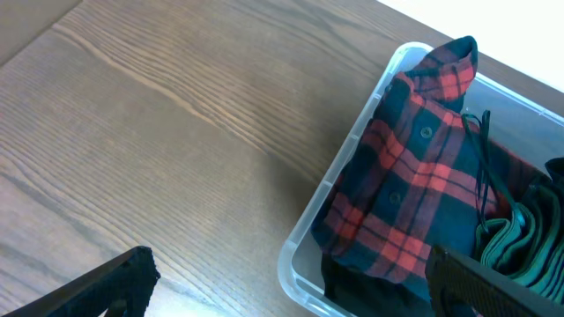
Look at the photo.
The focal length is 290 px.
The plaid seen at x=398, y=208 sits 9.7 in from the camera.
In the photo, the plaid is found to the right of the gripper.
The container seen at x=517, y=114 sits 12.5 in from the gripper's fingertips.
